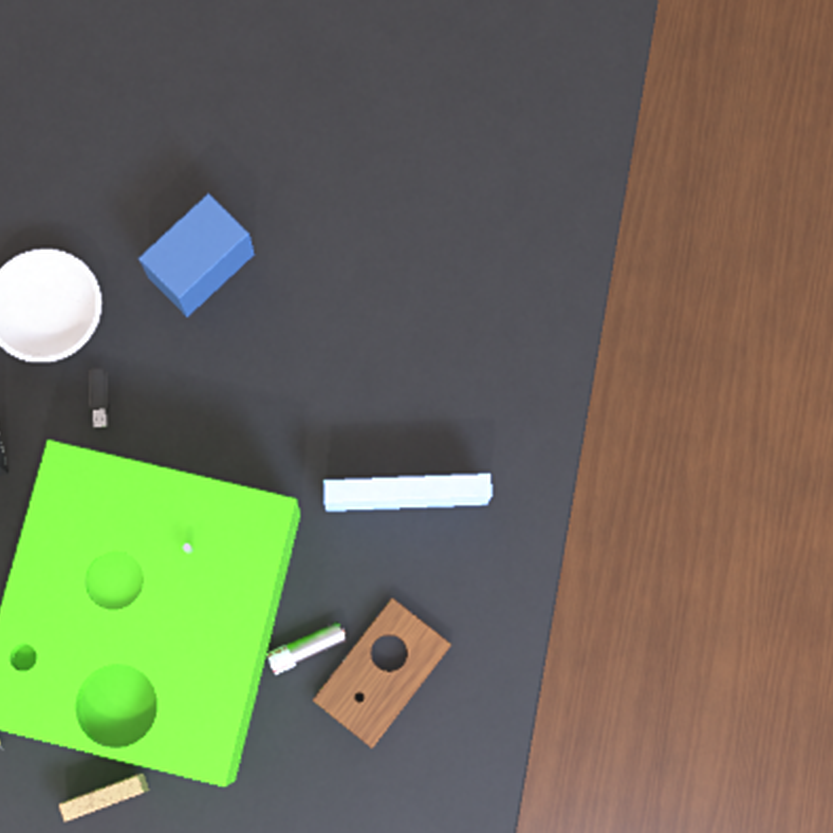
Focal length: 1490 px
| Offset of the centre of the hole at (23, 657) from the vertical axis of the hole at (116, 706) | 0.064 metres |
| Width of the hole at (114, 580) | 0.036 metres |
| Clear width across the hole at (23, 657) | 0.017 metres |
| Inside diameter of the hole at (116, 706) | 0.049 metres |
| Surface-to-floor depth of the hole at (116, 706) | 0.018 metres |
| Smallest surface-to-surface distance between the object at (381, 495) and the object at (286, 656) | 0.073 metres |
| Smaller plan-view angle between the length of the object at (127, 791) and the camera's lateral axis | 21° |
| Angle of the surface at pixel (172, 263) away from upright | 90° |
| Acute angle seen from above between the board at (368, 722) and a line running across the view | 52° |
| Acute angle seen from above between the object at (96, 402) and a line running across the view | 84° |
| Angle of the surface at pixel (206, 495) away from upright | 90° |
